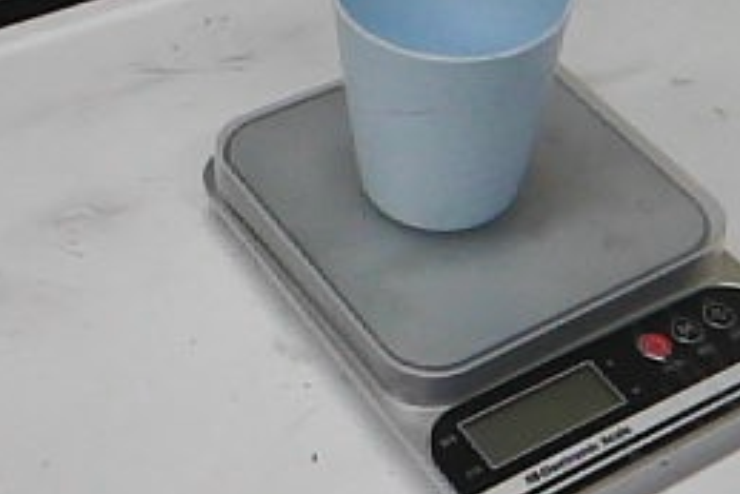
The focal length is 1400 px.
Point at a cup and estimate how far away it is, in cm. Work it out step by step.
Pixel: (455, 7)
Edge pixels: (344, 72), (552, 72)
Apparent size = 552 - 344 = 208 px
Physical size ~ 6.4 cm
Depth = focal length * physical size / apparent size = 1400 * 6.4 / 208 = 43.1 cm
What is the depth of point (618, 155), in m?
0.51
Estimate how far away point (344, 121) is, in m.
0.51
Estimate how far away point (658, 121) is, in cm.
58.4
